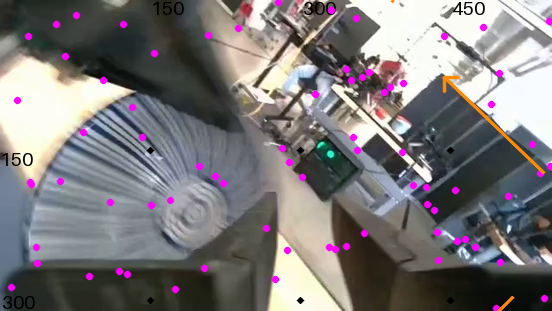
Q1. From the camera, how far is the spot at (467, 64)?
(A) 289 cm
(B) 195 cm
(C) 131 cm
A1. (A)

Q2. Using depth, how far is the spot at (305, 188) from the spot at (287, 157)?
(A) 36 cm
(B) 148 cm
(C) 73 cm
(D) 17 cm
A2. (A)

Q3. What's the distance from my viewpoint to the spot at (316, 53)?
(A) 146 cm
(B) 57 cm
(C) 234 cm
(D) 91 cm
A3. (C)

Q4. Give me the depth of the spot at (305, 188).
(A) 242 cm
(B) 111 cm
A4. (A)

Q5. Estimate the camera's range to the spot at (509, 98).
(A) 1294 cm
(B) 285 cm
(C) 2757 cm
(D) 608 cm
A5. (B)

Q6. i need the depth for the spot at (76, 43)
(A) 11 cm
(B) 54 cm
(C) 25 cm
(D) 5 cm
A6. (A)

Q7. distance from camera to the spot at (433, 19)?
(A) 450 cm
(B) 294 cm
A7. (B)

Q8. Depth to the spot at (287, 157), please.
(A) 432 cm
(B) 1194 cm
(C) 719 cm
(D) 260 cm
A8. (D)

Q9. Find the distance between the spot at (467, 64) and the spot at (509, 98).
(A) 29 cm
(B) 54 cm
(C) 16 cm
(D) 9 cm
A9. (B)

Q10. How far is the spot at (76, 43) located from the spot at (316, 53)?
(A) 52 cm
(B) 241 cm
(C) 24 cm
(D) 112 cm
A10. (B)

